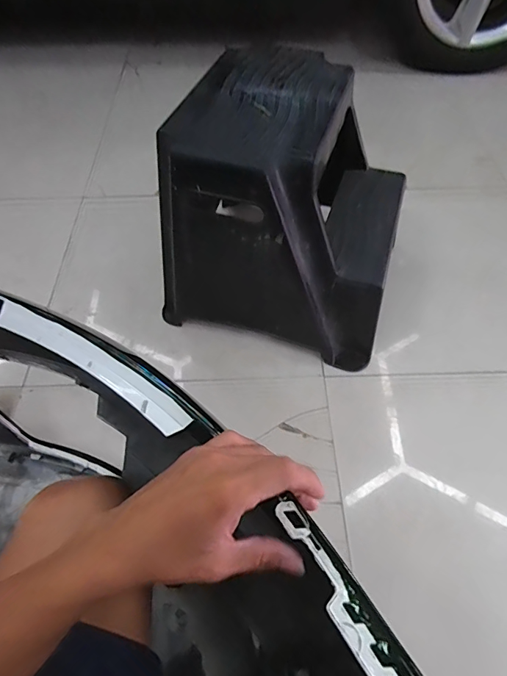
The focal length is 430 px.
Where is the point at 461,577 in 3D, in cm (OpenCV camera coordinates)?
(32.6, 37.5, 66.9)

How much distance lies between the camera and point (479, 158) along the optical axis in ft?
4.304

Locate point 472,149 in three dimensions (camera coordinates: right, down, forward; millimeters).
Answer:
(687, -593, 1344)

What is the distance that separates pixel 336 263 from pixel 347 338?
15.6 cm

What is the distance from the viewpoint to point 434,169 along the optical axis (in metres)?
1.299

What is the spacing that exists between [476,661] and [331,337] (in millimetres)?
544

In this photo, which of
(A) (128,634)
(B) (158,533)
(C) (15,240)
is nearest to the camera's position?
(B) (158,533)

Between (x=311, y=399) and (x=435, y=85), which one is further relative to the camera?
(x=435, y=85)

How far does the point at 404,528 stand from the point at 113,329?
0.747 metres

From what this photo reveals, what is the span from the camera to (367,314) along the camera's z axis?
801 millimetres

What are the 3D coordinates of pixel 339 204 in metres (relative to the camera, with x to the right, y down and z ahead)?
(0.171, -0.267, 0.856)

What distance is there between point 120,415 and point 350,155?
0.704 m

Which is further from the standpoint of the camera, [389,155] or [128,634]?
[389,155]

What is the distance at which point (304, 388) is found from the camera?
0.835m

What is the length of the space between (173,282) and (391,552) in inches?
24.48

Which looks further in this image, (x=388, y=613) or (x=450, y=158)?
(x=450, y=158)

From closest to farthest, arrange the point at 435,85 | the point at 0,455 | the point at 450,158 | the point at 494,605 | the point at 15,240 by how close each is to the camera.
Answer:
the point at 494,605, the point at 0,455, the point at 15,240, the point at 450,158, the point at 435,85

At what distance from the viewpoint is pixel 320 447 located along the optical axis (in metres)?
0.771

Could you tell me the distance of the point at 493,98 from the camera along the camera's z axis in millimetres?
1601

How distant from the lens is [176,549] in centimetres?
24.6

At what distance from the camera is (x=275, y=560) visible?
10.44 inches

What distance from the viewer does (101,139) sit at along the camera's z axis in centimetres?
138.0

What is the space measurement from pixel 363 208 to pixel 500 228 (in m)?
0.485
